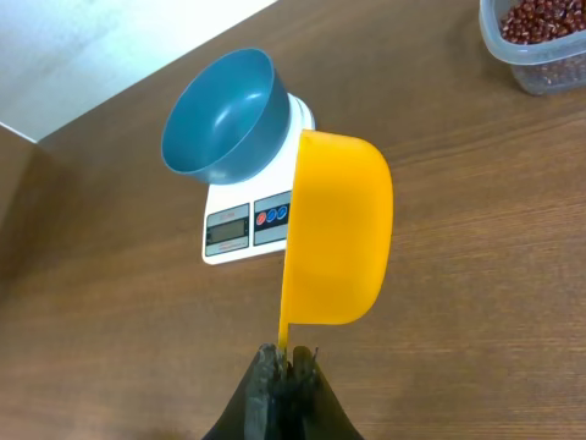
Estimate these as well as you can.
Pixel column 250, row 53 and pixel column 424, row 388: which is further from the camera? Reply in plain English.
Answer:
Pixel column 250, row 53, by depth.
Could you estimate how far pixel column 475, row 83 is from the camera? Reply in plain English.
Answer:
It's about 39.9 cm away.
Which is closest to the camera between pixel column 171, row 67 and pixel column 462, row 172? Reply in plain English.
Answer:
Looks like pixel column 462, row 172.
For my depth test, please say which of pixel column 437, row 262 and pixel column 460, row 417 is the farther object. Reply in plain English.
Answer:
Pixel column 437, row 262 sits farther back.
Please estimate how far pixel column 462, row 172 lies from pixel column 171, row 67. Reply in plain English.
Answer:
It's about 65.3 cm.
